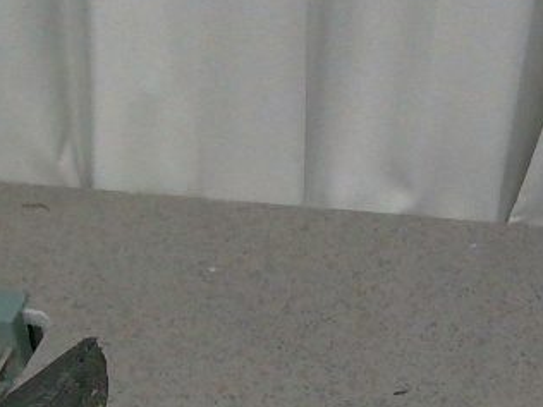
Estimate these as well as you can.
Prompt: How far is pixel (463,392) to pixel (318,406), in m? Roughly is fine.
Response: approx. 0.10 meters

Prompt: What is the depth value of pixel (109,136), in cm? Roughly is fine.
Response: approx. 67 centimeters

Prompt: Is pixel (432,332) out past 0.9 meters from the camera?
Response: no

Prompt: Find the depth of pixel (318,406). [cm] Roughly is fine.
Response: approx. 45 centimeters

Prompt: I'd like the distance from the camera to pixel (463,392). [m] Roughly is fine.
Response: approx. 0.46 meters

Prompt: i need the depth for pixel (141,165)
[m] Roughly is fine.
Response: approx. 0.68 meters

